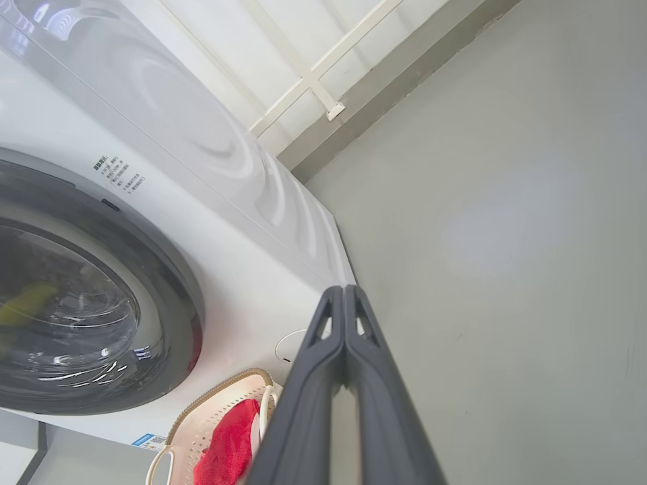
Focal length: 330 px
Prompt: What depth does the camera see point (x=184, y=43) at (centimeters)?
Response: 98.2 cm.

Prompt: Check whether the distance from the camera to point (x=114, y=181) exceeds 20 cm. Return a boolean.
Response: True

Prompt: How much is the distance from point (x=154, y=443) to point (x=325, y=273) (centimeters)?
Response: 53.3 cm.

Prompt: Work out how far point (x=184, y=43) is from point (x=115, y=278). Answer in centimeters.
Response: 88.4 cm.

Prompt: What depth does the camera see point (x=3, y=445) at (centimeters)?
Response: 109.4 cm.

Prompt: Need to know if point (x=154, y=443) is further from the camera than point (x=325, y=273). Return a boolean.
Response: True

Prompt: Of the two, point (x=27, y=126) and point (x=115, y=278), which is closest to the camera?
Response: Point (x=27, y=126).

